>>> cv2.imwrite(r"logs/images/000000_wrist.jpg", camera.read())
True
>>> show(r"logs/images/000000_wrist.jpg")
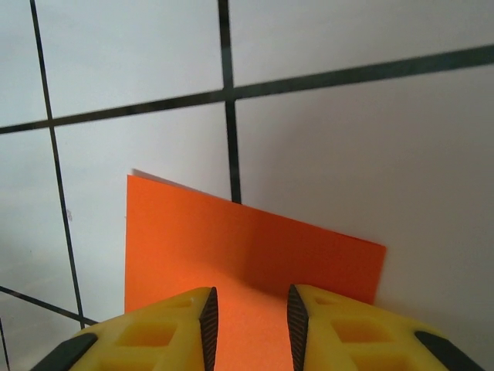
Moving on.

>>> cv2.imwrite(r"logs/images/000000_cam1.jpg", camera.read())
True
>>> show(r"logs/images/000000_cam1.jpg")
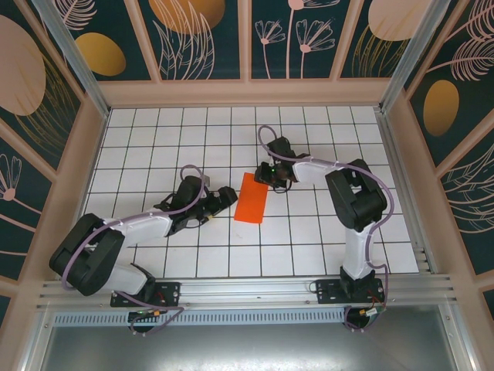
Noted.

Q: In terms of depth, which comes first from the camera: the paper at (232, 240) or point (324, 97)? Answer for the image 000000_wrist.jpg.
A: Point (324, 97), it seems.
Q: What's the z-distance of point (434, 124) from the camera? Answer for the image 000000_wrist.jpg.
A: Close to 70mm.
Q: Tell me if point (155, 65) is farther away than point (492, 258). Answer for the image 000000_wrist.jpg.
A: Yes
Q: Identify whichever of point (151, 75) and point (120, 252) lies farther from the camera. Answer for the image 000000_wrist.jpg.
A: Point (120, 252) is the farther one.
